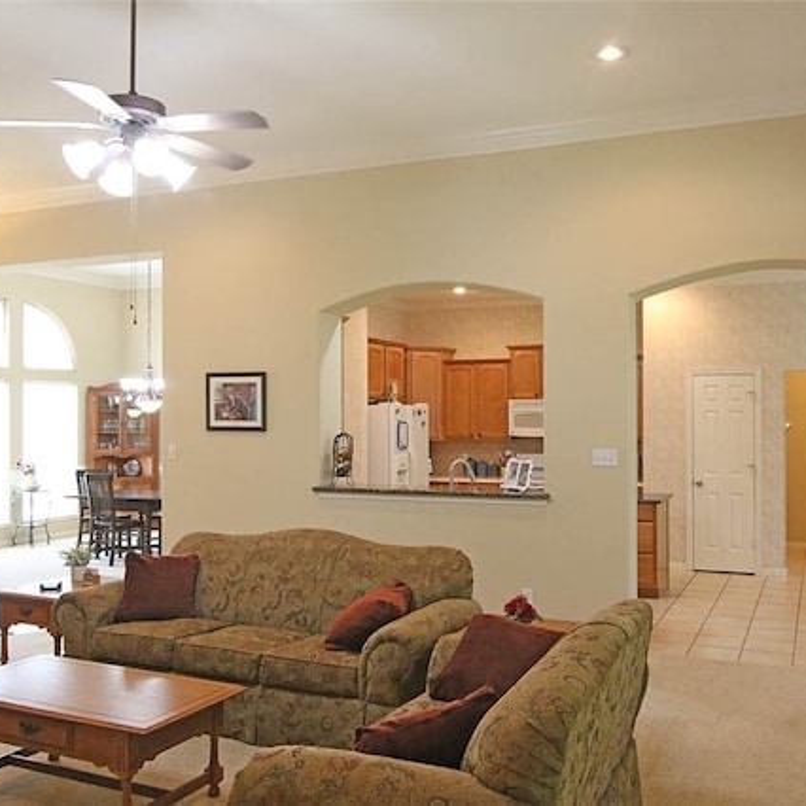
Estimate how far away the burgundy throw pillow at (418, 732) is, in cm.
239.1
